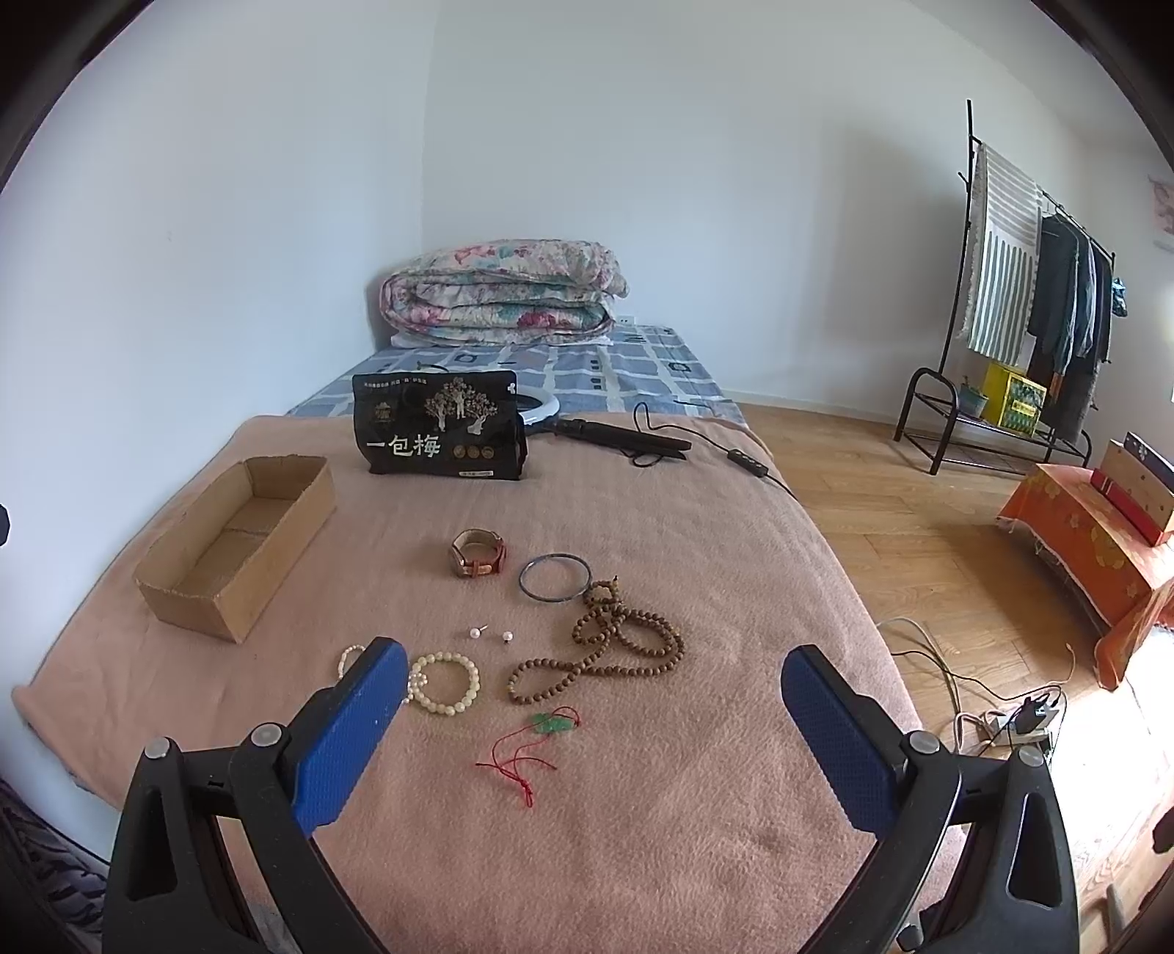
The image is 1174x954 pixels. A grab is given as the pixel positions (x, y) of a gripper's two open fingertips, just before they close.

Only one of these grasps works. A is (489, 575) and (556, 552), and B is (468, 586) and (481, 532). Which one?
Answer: B

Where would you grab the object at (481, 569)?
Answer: [[444, 560], [514, 551]]

